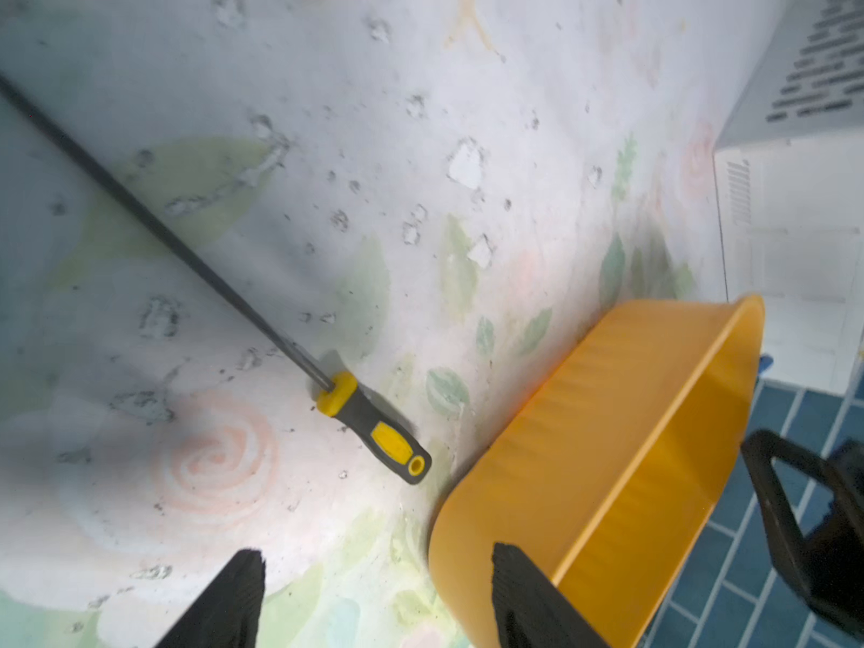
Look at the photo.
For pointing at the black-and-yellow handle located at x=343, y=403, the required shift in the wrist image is up.
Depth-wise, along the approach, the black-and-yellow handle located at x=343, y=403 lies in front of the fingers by 1.7 in.
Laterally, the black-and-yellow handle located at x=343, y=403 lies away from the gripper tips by 0.5 in left.
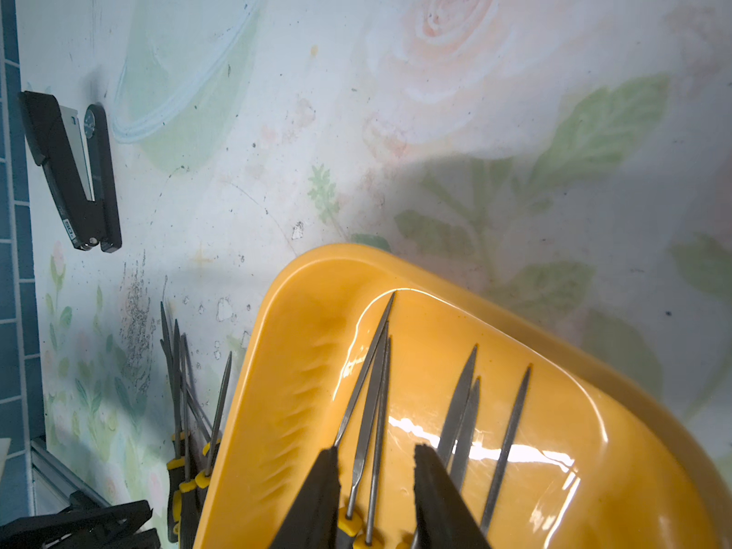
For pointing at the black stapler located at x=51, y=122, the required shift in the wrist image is up.
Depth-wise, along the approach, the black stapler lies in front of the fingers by 10.9 in.
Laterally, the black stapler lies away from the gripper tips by 12.5 in left.
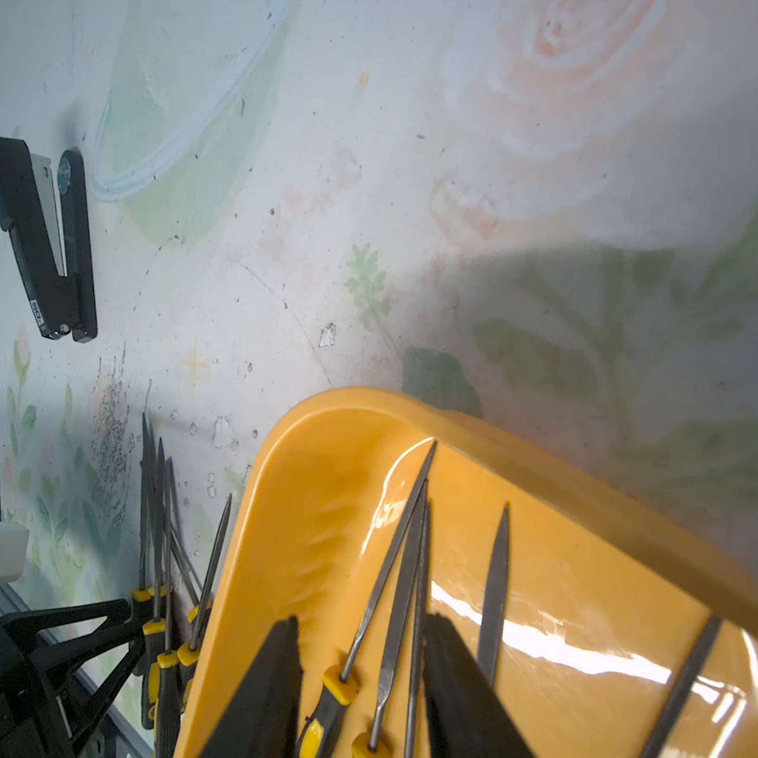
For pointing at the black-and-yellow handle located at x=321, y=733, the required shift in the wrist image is down.
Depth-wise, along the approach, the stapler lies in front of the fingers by 11.5 in.
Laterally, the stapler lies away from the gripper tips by 9.6 in left.
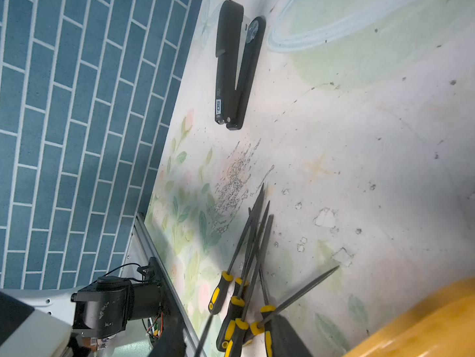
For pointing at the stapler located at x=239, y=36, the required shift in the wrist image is up.
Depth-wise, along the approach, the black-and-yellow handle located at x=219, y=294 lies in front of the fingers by 5.9 in.
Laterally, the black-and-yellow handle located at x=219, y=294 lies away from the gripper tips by 0.1 in left.
